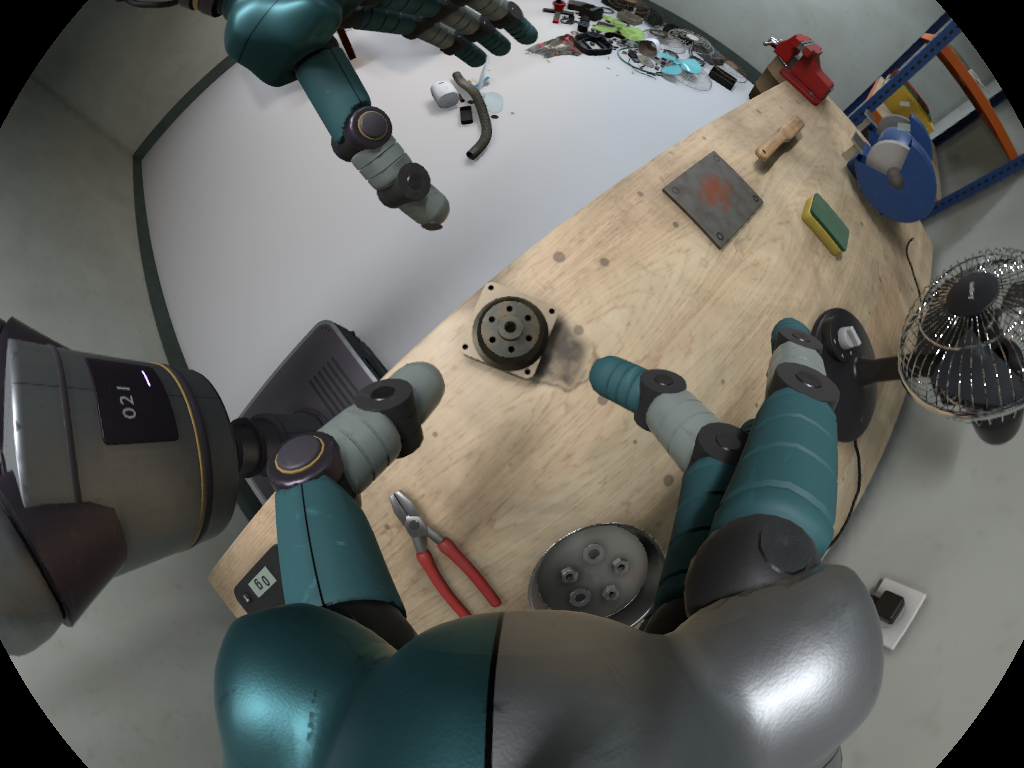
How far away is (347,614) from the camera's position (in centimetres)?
6.8

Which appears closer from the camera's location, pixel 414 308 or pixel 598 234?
pixel 598 234

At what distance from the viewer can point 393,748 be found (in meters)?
0.019

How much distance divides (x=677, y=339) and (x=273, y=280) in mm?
1654

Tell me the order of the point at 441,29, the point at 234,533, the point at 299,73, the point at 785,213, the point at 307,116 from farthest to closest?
the point at 307,116
the point at 234,533
the point at 785,213
the point at 441,29
the point at 299,73

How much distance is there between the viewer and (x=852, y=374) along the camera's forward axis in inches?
12.74

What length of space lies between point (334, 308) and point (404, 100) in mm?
1239

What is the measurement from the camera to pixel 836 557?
0.326 meters

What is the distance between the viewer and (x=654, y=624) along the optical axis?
0.238 ft

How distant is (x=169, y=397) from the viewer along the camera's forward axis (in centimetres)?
34.0

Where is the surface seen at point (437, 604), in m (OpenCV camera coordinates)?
(-0.087, 0.258, 0.341)

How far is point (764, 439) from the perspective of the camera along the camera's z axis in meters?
0.074

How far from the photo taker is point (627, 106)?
53.80 inches

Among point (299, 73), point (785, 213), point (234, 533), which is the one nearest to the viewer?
point (299, 73)

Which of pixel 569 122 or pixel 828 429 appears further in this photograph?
pixel 569 122

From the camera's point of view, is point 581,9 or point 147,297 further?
point 581,9

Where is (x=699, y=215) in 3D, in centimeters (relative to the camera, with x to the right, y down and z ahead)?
(24.5, -22.0, 36.7)

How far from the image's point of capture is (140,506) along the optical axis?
23.7cm

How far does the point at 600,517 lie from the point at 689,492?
10.39 inches

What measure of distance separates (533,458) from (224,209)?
2.235 meters

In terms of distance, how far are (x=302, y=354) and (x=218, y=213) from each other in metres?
1.413

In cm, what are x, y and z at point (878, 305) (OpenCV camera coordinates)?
(69.2, -14.8, 37.2)

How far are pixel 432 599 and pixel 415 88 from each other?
2.206m
